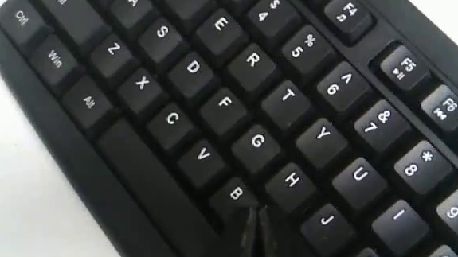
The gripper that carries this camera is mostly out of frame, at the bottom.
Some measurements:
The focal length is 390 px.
- the keyboard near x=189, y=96 lateral displacement from the jaws (inches): left 1.0
- the keyboard offset above or below gripper aim (wrist camera) (inches): up 1.5
- axial distance tip to the keyboard (inches): 1.8
